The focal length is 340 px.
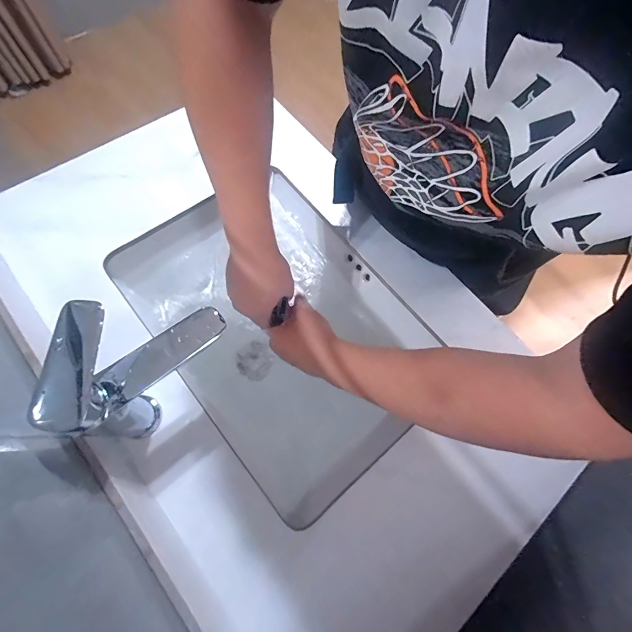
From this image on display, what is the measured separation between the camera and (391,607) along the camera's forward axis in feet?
1.213

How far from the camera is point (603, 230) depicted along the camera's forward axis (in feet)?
0.633

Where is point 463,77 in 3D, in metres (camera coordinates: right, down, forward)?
(0.087, -0.141, 0.200)

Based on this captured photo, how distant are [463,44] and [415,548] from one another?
1.557 ft

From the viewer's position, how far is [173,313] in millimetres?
540

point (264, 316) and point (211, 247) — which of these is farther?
point (211, 247)

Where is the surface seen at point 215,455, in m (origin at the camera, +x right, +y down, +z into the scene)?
(-0.118, 0.163, 0.396)

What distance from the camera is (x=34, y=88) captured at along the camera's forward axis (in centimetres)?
152.9

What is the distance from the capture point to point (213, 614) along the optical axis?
0.349m

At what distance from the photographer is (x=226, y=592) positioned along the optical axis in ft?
1.189

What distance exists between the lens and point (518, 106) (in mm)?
205

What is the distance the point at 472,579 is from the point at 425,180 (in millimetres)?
426

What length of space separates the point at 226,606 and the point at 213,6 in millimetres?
550

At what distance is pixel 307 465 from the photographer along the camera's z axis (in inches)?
18.44

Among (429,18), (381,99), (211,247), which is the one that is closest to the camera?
(429,18)

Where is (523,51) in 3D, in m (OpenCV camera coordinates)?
(0.105, -0.134, 0.172)

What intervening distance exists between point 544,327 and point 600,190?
159.9 cm

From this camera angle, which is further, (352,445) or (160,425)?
(352,445)

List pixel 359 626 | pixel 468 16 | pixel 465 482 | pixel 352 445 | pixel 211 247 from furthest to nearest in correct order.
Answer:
1. pixel 211 247
2. pixel 352 445
3. pixel 465 482
4. pixel 359 626
5. pixel 468 16

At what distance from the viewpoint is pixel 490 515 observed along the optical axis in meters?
0.400

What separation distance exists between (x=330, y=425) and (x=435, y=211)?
1.124ft

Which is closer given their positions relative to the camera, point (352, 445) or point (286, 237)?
point (352, 445)

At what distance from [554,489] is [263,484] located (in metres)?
0.363
